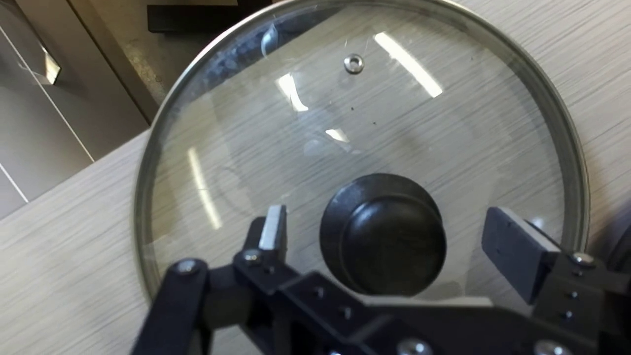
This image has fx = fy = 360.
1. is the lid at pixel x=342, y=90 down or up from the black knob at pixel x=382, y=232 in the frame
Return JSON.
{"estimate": "up"}
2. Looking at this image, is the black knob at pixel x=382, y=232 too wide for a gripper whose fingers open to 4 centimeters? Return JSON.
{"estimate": true}
